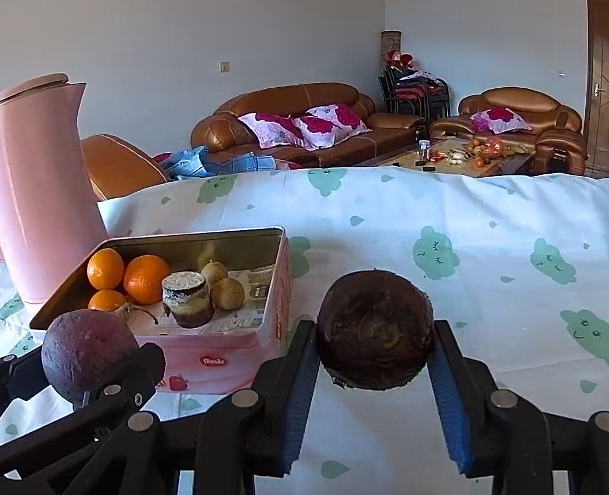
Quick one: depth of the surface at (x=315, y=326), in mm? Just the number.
117
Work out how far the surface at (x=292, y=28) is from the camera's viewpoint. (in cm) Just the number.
304.2
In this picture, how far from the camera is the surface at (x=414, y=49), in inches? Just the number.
154.5
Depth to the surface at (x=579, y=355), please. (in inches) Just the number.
7.3
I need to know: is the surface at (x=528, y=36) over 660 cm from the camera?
no
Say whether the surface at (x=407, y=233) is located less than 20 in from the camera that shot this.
yes
